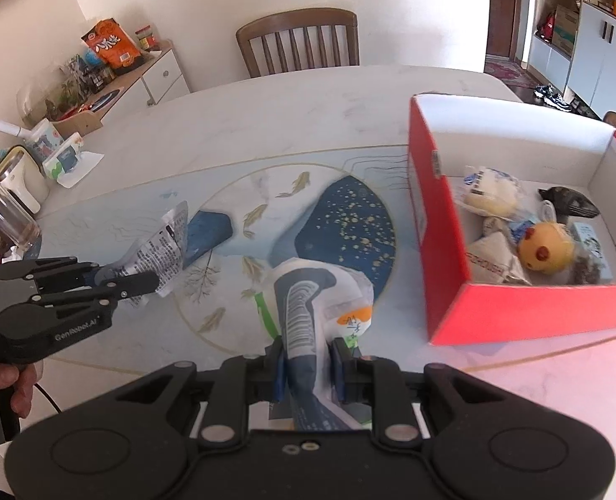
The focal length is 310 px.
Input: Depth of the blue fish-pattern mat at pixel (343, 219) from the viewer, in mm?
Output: 325 millimetres
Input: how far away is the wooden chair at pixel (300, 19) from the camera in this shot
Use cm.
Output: 90.8 centimetres
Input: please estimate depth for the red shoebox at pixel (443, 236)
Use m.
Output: 0.197 metres
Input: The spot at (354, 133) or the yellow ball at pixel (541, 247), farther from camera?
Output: the spot at (354, 133)
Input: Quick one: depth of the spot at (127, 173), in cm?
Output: 47.2 centimetres
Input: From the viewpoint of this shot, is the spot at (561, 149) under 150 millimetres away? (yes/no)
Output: no
